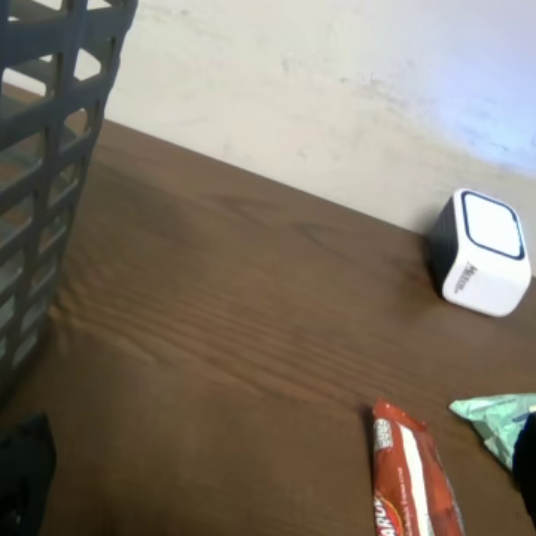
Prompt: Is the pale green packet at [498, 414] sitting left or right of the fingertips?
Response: Right, that's it.

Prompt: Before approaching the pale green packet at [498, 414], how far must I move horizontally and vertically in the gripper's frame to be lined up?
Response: You'd move 16 cm right and 18 cm down.

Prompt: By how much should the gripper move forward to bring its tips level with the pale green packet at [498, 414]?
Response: Around 20 cm forward.

